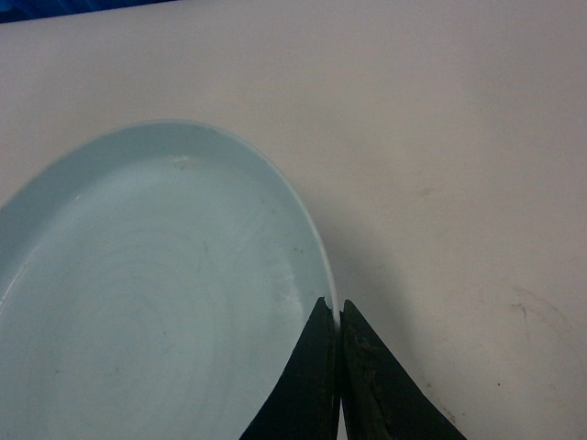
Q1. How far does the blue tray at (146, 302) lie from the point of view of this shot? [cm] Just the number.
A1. 14.0

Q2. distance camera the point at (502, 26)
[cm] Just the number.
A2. 21.4

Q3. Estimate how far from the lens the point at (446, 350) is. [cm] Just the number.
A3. 13.9

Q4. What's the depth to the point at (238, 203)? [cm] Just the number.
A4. 14.1

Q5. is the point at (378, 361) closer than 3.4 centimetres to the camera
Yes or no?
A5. no

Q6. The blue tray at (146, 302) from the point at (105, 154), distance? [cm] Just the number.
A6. 6.9

